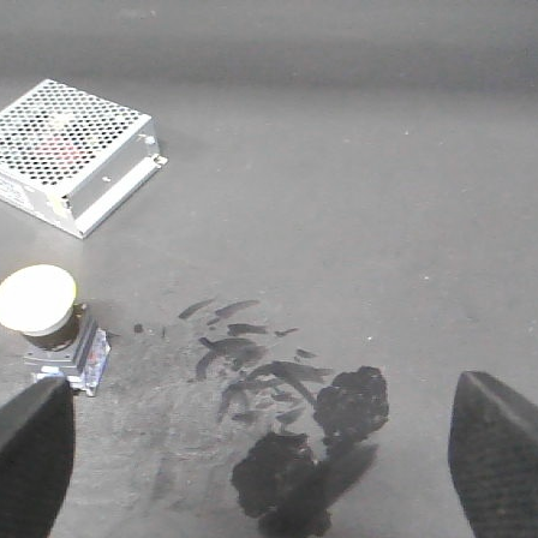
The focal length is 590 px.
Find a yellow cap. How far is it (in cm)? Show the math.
Position in the image: (34, 299)
Edges: (22, 333), (45, 264)
Apparent span = √((45 − 22)² + (333 − 264)²) = 73 px
Actual span ≈ 3.8 cm
Distance = focal length × actual span ÷ apparent span = 590 × 3.8 ÷ 73 = 30.7 cm
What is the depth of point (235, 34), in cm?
58.6
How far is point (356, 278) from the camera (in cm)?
38.6
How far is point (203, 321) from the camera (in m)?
0.371
